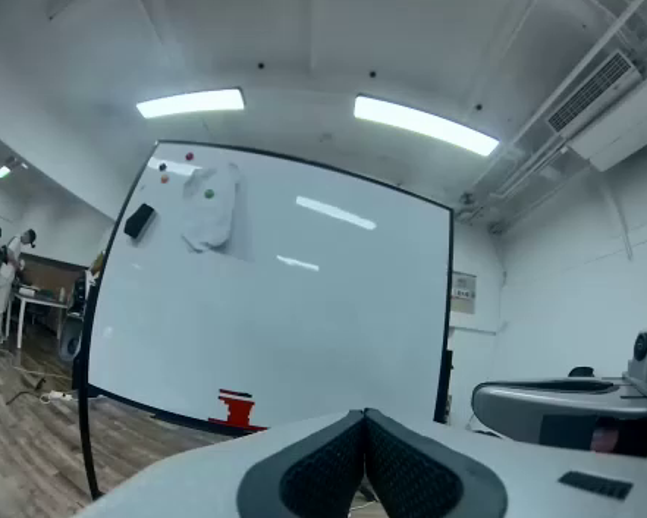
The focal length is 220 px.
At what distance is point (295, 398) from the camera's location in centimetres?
57.3

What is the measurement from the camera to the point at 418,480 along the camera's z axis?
4.9 centimetres

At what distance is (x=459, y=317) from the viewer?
2696mm

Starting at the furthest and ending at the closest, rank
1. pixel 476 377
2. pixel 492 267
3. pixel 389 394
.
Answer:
pixel 492 267
pixel 476 377
pixel 389 394

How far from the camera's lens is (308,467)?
0.057 meters

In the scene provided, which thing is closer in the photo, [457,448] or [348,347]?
[457,448]

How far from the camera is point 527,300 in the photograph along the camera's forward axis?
2228 millimetres

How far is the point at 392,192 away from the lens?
83.1 cm

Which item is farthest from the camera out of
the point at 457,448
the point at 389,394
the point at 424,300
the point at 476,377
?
the point at 476,377

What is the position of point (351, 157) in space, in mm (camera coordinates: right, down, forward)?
(329, -1303, 2776)

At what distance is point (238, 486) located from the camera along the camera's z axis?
4.1 cm

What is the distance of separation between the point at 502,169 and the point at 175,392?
3.364 m

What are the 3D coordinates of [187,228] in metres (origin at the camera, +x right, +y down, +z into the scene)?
(-0.439, -0.110, 0.683)

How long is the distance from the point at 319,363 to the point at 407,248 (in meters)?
0.498

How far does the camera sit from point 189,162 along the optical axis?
75.9cm

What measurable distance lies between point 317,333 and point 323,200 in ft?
1.475

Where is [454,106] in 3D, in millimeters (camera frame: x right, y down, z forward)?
(1197, -1555, 1793)

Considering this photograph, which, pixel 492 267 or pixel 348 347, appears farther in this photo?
pixel 492 267

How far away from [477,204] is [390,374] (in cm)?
319.1

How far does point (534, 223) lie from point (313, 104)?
3.190 metres

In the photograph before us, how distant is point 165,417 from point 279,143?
2.977 metres

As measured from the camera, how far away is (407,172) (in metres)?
2.753
